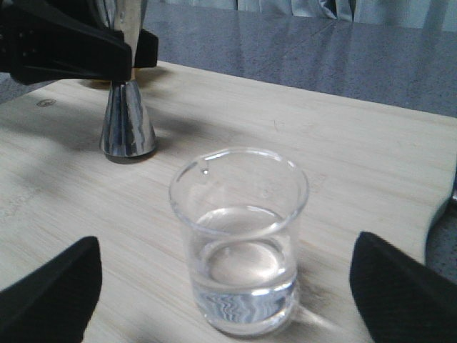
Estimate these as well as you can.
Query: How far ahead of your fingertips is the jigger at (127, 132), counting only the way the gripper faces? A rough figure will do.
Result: 13 cm.
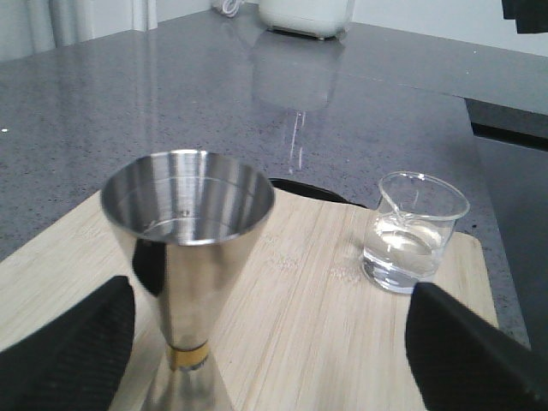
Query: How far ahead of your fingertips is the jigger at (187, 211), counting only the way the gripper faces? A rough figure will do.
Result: 3 cm.
